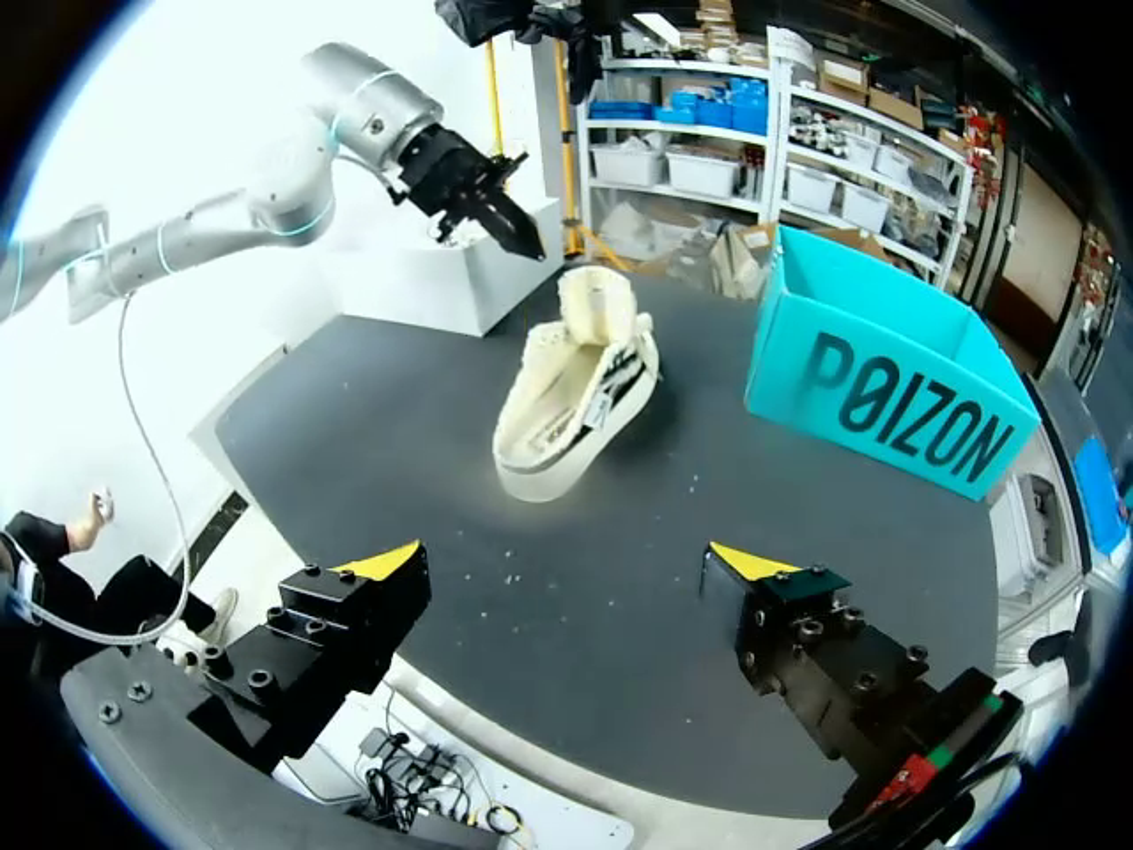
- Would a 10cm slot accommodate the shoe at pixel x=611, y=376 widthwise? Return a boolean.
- false
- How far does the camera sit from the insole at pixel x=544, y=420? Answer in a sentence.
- From the viewpoint of this photo, the insole at pixel x=544, y=420 is 37.2cm away.
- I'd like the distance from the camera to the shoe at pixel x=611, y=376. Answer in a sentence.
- From the lens, the shoe at pixel x=611, y=376 is about 34.4cm away.
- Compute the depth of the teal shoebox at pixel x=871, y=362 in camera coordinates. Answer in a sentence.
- The distance between the lens and the teal shoebox at pixel x=871, y=362 is 27.1cm.
